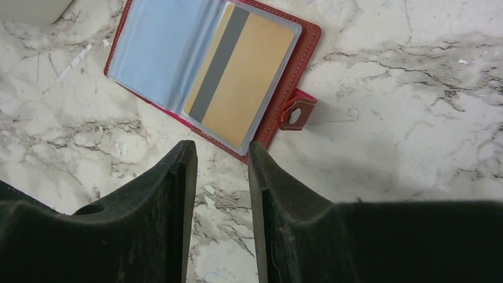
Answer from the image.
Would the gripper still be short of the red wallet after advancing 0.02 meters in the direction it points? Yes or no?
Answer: yes
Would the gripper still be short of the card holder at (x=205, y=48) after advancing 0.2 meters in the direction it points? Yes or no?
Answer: no
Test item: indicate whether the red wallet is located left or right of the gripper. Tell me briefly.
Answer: Right.
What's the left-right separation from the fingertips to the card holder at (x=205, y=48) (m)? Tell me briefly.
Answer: It comes to 0.014 meters left.
